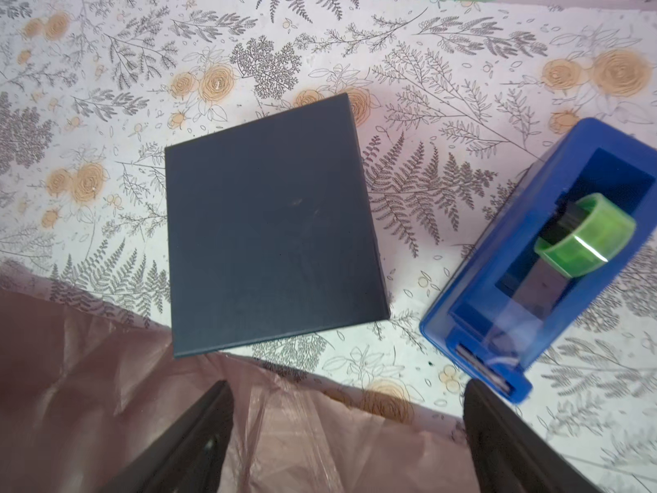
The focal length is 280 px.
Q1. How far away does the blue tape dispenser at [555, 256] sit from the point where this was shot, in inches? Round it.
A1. 5 inches

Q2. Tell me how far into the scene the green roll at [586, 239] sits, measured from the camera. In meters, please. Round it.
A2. 0.12 meters

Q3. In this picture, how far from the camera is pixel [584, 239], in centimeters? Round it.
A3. 13 centimeters

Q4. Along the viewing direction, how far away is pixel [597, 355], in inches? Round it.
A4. 7 inches

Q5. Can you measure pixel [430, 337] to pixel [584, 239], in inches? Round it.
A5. 4 inches

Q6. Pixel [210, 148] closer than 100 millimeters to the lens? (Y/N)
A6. N

